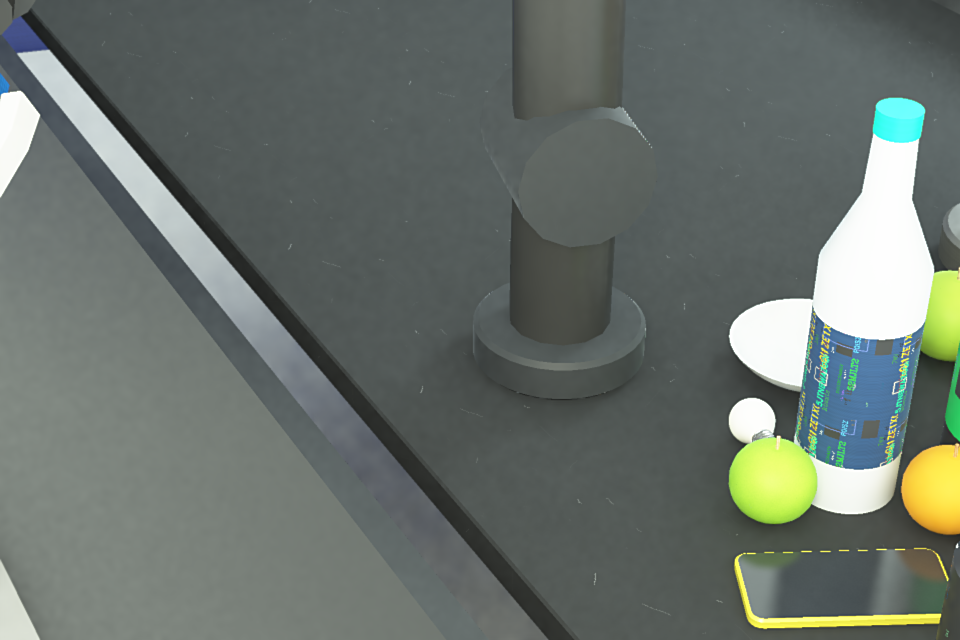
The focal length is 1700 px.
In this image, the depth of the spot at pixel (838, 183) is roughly 1625 millimetres.
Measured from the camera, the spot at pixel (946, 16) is 1965 millimetres away.
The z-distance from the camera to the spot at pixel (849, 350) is 1141 millimetres.
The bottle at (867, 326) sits 1126 millimetres from the camera.
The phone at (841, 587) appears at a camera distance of 1136 millimetres.
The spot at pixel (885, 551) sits 1166 millimetres from the camera.
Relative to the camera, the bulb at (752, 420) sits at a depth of 1258 millimetres.
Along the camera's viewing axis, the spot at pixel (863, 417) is 1166 millimetres out.
